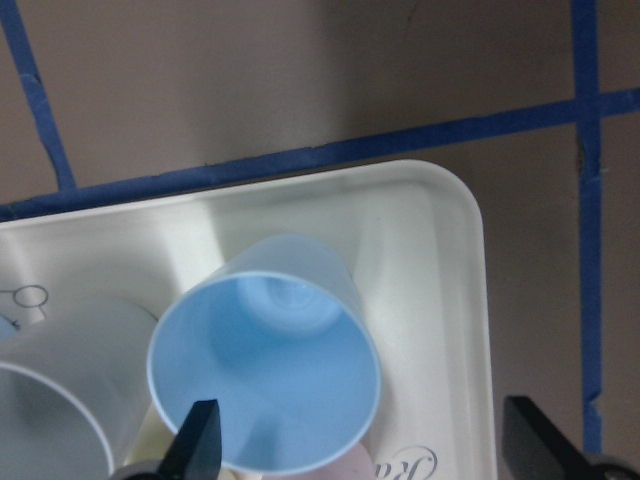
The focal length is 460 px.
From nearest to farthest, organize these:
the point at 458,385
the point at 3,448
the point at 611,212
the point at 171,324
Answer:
the point at 171,324 → the point at 3,448 → the point at 611,212 → the point at 458,385

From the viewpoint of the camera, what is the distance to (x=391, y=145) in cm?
21.1

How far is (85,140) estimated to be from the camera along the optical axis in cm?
21.6

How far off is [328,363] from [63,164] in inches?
6.12

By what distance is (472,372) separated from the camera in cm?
23.8

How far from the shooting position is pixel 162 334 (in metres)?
0.158

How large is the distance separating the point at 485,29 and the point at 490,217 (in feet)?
0.269

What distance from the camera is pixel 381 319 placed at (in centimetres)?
23.2

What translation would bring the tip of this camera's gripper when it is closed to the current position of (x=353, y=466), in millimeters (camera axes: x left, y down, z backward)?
(-4, 61, -84)

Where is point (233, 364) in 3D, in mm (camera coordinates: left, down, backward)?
(38, 52, -196)

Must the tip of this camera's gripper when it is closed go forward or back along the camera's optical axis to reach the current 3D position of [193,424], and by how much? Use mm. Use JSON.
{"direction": "back", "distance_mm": 32}

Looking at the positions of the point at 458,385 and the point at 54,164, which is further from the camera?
the point at 458,385

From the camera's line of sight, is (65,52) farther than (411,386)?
No

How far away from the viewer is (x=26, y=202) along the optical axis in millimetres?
226

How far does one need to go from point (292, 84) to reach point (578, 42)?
0.401 ft

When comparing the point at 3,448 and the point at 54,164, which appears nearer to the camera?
the point at 3,448

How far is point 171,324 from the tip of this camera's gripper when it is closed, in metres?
0.071

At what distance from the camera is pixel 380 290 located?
228 mm

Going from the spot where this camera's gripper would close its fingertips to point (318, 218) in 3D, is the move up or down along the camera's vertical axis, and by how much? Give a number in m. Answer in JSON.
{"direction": "up", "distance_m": 0.068}

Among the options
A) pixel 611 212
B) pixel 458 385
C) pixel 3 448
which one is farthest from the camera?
pixel 458 385

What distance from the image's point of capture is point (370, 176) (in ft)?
0.693

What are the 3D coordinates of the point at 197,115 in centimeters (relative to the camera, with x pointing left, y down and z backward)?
(5.7, -5.7, -21.1)

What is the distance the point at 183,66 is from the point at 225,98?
0.074 ft

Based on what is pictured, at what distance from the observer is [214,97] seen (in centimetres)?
20.8

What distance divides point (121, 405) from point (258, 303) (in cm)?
7.5

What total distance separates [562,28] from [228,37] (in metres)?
0.141

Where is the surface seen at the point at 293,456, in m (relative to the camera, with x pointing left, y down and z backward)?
(0.010, 0.074, -0.159)
